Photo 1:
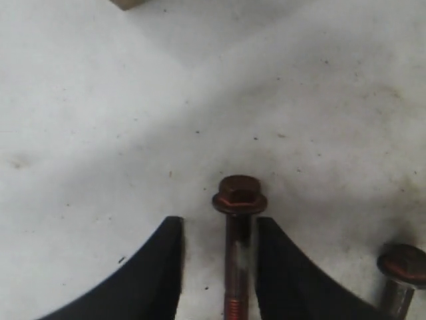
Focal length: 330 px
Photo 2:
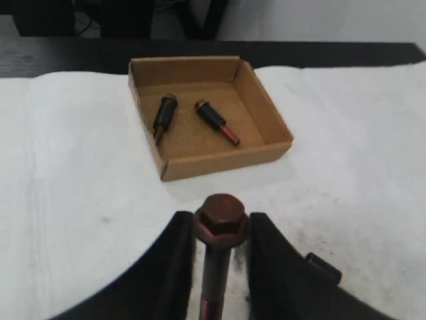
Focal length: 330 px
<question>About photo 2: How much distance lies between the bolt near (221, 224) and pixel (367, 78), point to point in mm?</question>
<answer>560</answer>
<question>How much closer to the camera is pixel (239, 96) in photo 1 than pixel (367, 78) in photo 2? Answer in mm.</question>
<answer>457</answer>
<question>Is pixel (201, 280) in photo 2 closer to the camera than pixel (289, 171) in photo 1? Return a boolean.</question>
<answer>False</answer>
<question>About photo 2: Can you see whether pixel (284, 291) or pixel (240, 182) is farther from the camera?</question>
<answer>pixel (240, 182)</answer>
